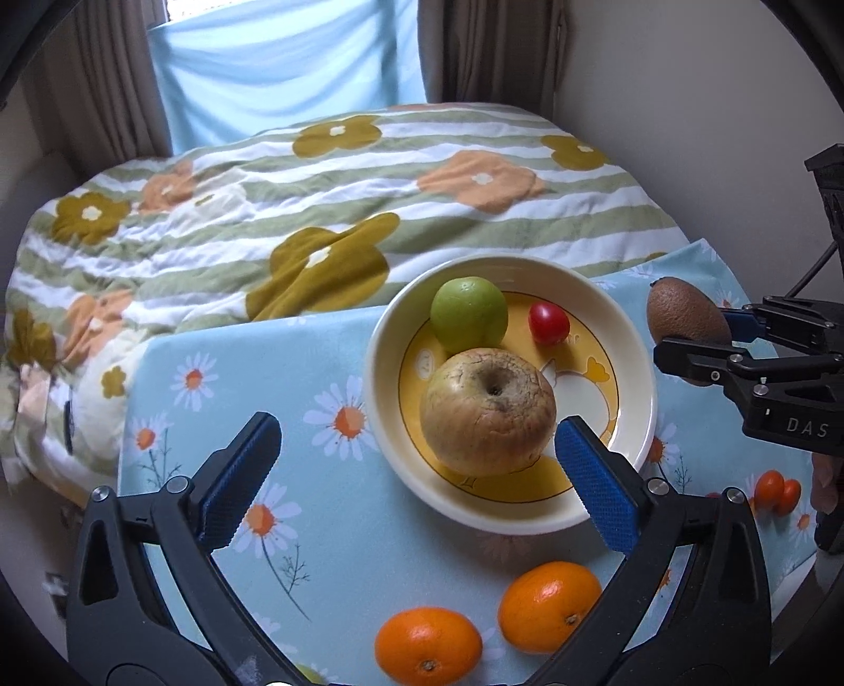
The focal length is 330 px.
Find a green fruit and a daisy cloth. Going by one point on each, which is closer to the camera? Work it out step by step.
Green fruit: pixel (467, 308), depth ≈ 19.8 cm
Daisy cloth: pixel (335, 549), depth ≈ 16.0 cm
Comparison: 16.0 < 19.8
Closer to the camera: daisy cloth
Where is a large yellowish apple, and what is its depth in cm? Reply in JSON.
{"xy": [488, 413], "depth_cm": 14.1}
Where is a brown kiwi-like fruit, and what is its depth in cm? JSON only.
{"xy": [681, 311], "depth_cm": 12.8}
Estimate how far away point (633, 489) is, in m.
0.063
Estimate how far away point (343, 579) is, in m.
0.149
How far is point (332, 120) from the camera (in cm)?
87.6
